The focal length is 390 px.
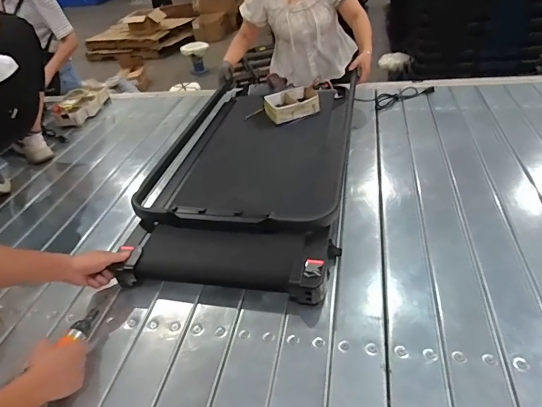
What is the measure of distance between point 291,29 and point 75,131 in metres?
1.095

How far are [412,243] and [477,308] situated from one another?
0.707 ft

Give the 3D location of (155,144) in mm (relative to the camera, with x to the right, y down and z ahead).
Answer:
(-489, -248, 1653)

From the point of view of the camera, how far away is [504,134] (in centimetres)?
131.7

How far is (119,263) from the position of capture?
907 mm

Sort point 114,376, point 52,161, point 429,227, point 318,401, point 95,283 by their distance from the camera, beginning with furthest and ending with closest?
point 52,161 > point 429,227 > point 95,283 > point 114,376 > point 318,401

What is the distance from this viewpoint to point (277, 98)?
146.2cm

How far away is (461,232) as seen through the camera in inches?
38.25

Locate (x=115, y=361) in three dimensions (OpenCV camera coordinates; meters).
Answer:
(-0.314, 0.318, 0.786)

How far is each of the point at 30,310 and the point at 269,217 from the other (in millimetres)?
602

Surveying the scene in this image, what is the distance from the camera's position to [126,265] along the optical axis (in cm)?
89.9

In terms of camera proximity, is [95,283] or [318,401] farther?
[95,283]

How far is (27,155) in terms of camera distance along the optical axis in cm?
156.2

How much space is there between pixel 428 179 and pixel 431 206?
135mm

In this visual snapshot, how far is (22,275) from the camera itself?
0.807 m

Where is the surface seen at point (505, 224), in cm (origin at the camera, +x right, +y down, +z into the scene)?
(58.8, 5.4, 98.0)

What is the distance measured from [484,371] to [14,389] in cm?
76.9

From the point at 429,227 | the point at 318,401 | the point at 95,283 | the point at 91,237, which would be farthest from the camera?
the point at 91,237

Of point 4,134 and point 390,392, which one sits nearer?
point 390,392

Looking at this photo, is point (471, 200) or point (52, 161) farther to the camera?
point (52, 161)

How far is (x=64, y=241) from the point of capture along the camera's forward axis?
1142mm

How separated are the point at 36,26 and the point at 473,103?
220.5cm

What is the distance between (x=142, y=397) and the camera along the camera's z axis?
30.62 inches
